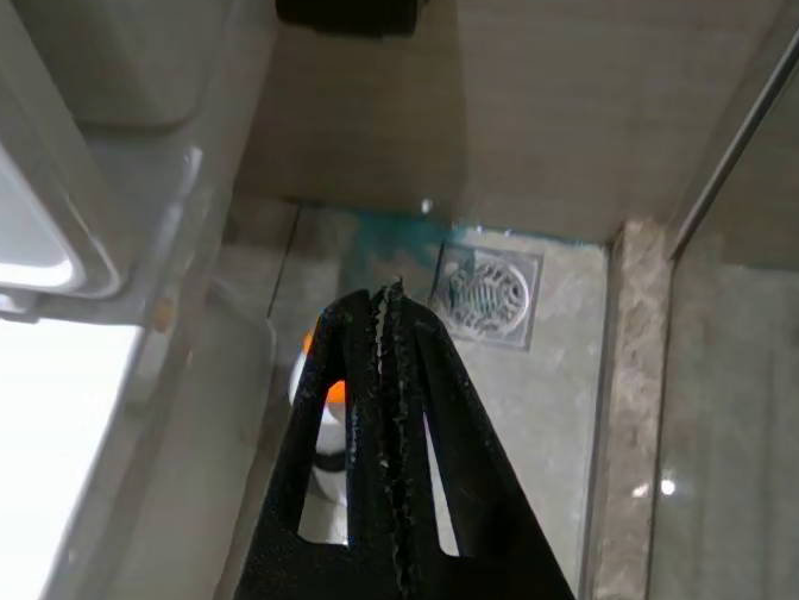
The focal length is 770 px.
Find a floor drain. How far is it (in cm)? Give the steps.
Pixel: (486, 294)
Edge pixels: (434, 286), (532, 301)
Size in pixels = √((532 − 434)² + (301 − 286)²) = 99 px
Actual size ≈ 9.6 cm
Depth = focal length × actual size / size in pixels = 770 × 9.6 / 99 = 74.7 cm
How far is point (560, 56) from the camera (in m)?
0.542
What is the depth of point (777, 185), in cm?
57.7
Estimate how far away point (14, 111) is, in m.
0.223
